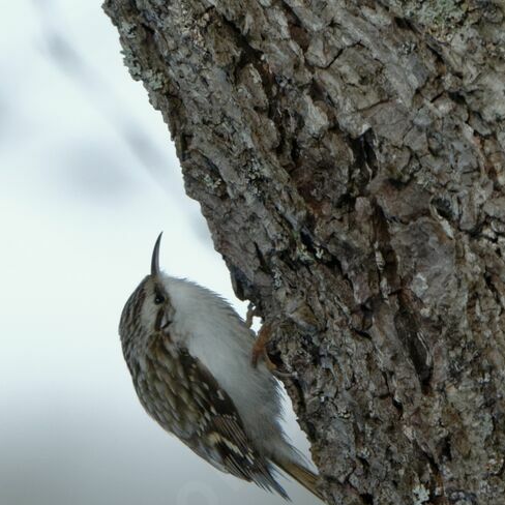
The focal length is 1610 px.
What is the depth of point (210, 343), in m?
0.596
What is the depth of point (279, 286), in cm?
43.5
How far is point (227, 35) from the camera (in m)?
0.412
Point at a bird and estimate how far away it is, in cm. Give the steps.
Location: (208, 380)
Opposite edges: (140, 281), (318, 498)
Apparent size = sqrt((318 - 140)^2 + (498 - 281)^2) = 281 px
Physical size: about 10.7 cm
Depth = focal length * physical size / apparent size = 1610 * 10.7 / 281 = 61.3 cm
